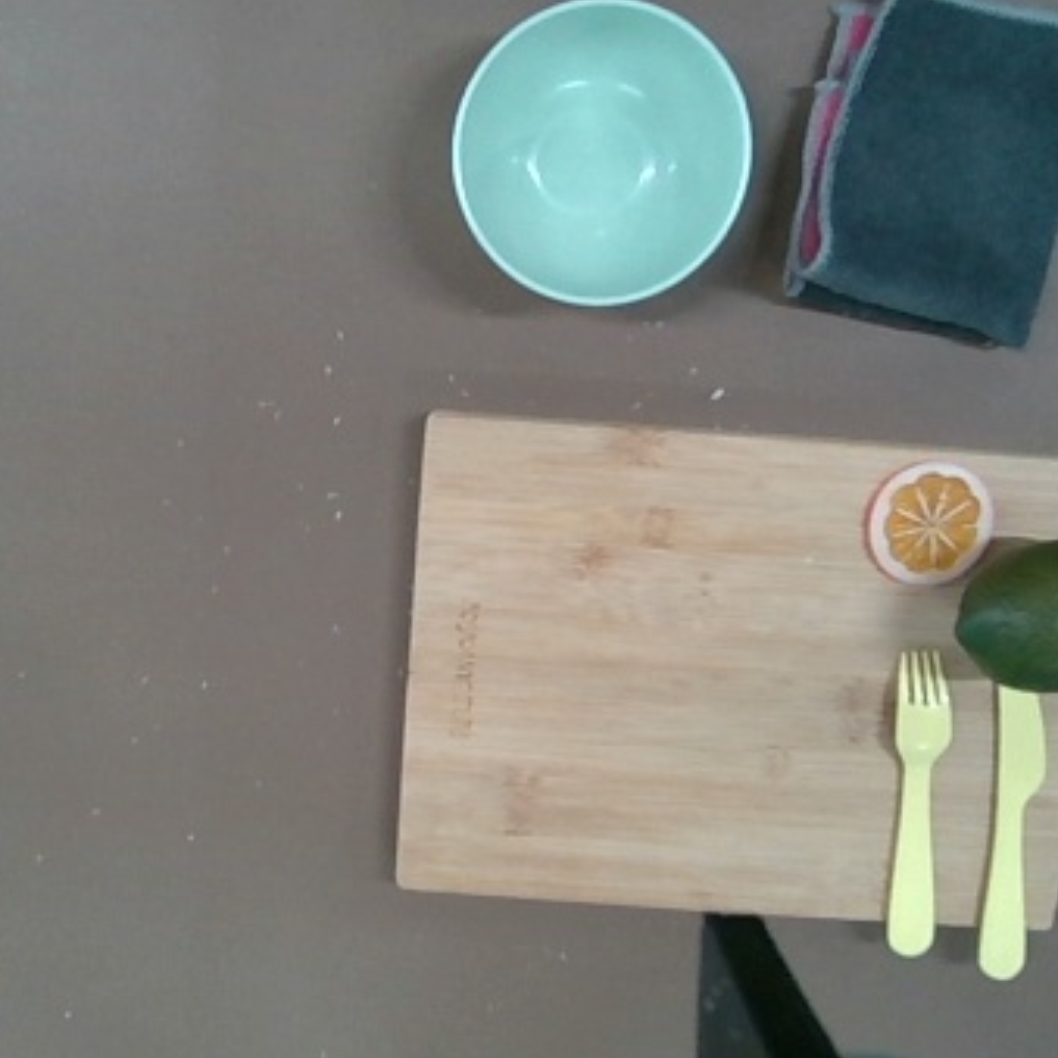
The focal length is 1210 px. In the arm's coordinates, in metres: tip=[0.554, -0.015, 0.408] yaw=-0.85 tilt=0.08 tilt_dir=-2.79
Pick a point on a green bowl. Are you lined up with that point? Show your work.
Green bowl: at (603, 129)
Where the gripper would land: (428, 466)
Gap right in the picture: about 0.078 m
Gap up in the picture: about 0.147 m
Picture right, in the arm's axes = (cos(yaw), sin(yaw)) = (cos(-0.85), sin(-0.85)) = (0.660, -0.751)
Picture up, in the arm's axes = (-sin(yaw), cos(yaw)) = (0.751, 0.660)
Move = gap right * picture right + gap up * picture up = 0.078 * (0.660, -0.751) + 0.147 * (0.751, 0.660) = (0.162, 0.038) m
Goal = tip + move = (0.554, -0.015) + (0.162, 0.038) = (0.716, 0.023) m
Distance to move = sqrt(0.162^2 + 0.038^2) = 0.166 m
Lined up (within 0.02 m)? 0.166 >= 0.02, so no
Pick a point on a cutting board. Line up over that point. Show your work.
Cutting board: at (660, 628)
Where the gripper would land: (428, 466)
Gap right in the picture: about 0.107 m
Gap up in the picture: about -0.078 m
Picture right, in the arm's axes = (cos(yaw), sin(yaw)) = (cos(-0.85), sin(-0.85)) = (0.660, -0.751)
Picture up, in the arm's axes = (-sin(yaw), cos(yaw)) = (0.751, 0.660)
Move = gap right * picture right + gap up * picture up = 0.107 * (0.660, -0.751) + (-0.078) * (0.751, 0.660) = (0.012, -0.132) m
Goal = tip + move = (0.554, -0.015) + (0.012, -0.132) = (0.566, -0.147) m
Distance to move = sqrt(0.012^2 + (-0.132)^2) = 0.133 m
Lined up before moving (within 0.02 m)? 0.133 >= 0.02, so no
